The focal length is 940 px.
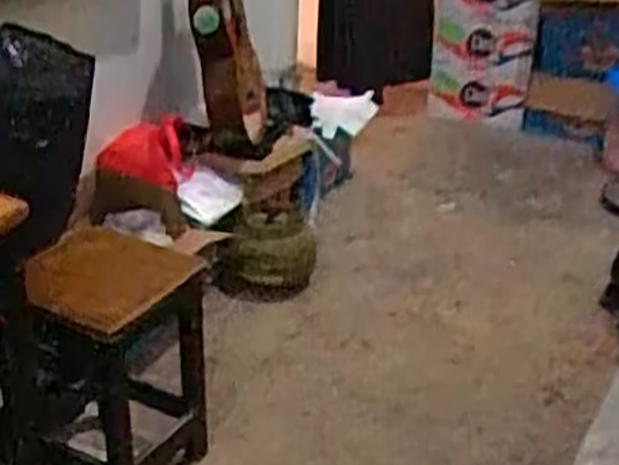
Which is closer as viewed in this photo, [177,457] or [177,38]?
[177,457]

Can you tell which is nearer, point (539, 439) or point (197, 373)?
point (197, 373)

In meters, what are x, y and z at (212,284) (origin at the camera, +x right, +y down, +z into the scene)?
(-0.271, 0.145, 2.607)

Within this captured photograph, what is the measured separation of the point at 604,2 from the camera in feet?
8.881

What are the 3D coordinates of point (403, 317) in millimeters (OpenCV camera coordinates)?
(235, 216, 2427)

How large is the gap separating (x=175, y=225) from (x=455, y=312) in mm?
808

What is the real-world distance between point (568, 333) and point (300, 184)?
80.4 centimetres

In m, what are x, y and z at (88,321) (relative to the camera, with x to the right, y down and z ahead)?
(-0.416, 0.167, 1.737)

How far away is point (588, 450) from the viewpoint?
0.898 m

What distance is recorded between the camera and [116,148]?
2.356m

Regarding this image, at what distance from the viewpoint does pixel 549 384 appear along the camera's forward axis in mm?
2230

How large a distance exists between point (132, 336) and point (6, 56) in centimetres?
59.2

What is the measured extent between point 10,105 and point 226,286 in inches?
39.57

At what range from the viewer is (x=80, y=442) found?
190.2cm

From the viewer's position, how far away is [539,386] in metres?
2.239

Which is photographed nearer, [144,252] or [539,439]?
[144,252]

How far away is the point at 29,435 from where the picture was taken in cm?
186.2

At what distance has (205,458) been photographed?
6.321ft

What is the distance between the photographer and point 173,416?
74.49 inches

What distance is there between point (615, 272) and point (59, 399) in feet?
5.073

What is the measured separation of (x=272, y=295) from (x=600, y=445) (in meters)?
1.725
